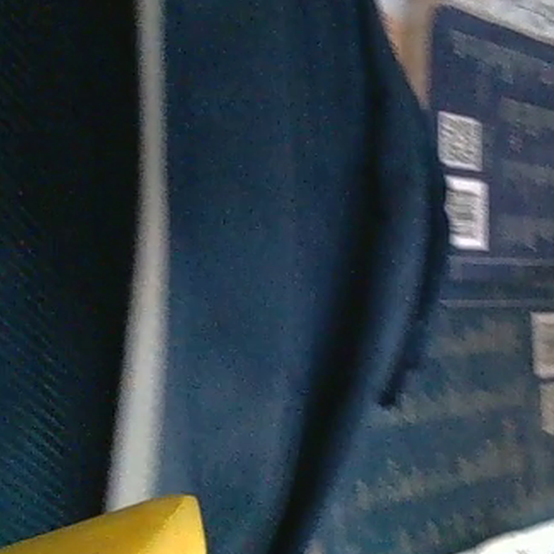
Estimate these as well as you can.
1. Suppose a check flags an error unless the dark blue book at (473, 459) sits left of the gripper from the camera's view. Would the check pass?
No
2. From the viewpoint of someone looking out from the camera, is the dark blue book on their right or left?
Right
